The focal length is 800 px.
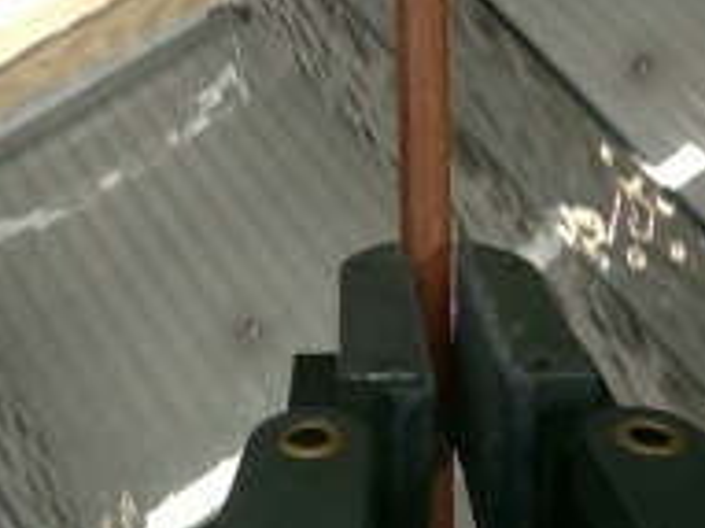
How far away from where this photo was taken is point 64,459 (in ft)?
0.860

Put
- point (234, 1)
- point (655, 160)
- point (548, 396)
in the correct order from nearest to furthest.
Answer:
point (548, 396) < point (655, 160) < point (234, 1)

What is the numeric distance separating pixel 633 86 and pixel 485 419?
258mm

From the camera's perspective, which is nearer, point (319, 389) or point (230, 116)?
point (319, 389)

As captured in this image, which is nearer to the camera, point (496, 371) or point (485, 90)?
point (496, 371)

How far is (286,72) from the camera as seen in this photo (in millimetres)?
319

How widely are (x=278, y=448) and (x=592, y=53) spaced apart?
0.284 m

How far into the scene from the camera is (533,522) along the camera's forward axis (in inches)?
2.98

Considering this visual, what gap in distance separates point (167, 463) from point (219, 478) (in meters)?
0.018

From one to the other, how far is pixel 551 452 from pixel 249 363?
8.07 inches

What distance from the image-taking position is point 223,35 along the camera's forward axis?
328mm

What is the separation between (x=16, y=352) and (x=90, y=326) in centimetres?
2.6

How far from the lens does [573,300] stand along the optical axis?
0.219m

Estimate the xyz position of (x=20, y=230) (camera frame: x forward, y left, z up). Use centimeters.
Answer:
(29.8, 12.3, 1.2)

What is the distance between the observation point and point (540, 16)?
0.323m

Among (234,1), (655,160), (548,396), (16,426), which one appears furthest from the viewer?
(234,1)

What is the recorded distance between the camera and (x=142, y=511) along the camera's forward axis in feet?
0.836

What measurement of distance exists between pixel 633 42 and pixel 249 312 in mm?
185

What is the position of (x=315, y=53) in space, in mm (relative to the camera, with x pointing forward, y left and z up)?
(289, 13, 76)

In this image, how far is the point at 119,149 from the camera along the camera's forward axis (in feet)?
1.013

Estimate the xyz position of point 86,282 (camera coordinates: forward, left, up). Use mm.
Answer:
(288, 95, -7)

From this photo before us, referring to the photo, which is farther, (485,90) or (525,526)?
(485,90)

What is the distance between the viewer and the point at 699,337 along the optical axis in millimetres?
234
